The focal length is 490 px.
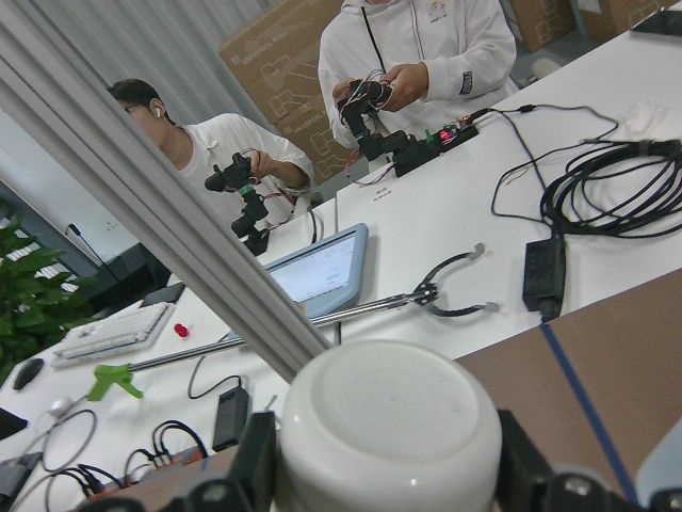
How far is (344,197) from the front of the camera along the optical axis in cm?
117.5

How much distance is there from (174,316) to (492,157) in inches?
32.10

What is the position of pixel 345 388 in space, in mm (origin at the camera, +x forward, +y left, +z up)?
(135, 0, -37)

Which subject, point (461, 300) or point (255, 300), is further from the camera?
point (461, 300)

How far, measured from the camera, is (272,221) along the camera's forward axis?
4.196ft

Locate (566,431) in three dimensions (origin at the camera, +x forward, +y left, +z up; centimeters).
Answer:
(45.6, -20.3, -16.5)

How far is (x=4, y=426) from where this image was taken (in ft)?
2.900

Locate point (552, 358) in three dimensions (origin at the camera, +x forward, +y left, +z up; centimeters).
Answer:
(51.5, -21.5, -11.0)

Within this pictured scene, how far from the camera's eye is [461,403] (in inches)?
5.18

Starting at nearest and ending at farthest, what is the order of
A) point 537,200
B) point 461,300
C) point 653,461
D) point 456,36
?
point 653,461 → point 461,300 → point 537,200 → point 456,36

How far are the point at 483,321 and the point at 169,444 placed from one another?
0.559 m

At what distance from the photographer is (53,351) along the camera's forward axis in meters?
1.399

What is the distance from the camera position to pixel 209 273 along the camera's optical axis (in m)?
0.460

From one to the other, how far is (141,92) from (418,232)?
35.68 inches

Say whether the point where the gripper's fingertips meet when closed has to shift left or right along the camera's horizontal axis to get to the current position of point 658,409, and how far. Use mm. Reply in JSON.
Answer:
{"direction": "right", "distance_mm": 261}

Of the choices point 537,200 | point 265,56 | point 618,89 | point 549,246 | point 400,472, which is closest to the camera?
point 400,472

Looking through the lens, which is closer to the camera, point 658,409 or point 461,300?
point 658,409

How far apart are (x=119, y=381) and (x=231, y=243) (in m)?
0.670

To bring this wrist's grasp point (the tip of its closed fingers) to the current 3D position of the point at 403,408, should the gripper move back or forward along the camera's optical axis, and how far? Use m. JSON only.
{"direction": "back", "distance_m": 0.030}

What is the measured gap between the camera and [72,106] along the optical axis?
1.200 feet

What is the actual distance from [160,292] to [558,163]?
1.020 m

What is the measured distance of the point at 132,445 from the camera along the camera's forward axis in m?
0.924

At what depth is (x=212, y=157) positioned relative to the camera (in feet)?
4.668

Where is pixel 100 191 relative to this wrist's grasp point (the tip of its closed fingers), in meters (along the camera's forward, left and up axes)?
(0.246, 0.214, 0.111)

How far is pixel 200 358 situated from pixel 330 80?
88.2cm

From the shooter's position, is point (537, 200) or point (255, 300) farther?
point (537, 200)

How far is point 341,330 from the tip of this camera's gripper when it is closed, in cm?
69.0
